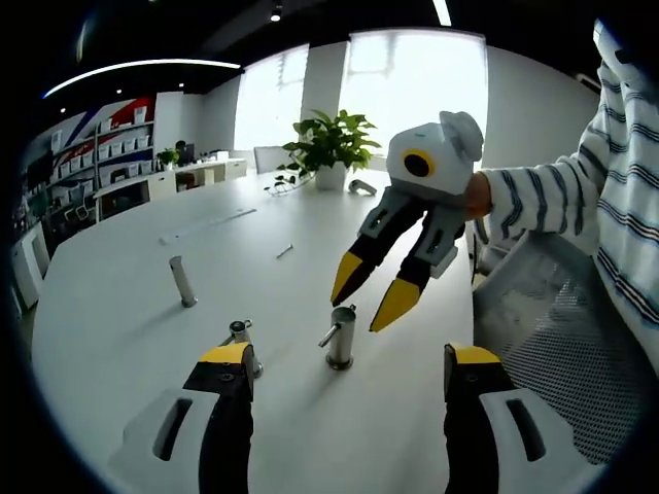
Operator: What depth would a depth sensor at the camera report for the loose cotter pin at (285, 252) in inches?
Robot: 15.1
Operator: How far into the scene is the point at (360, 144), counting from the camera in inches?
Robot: 31.8
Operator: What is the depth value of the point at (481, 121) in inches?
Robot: 68.1
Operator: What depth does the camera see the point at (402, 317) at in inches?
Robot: 10.2
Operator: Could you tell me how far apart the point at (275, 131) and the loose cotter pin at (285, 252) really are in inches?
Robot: 137.2
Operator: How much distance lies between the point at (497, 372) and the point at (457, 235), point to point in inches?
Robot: 5.3
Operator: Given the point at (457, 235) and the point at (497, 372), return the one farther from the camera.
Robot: point at (457, 235)
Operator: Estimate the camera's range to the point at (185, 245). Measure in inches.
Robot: 14.3
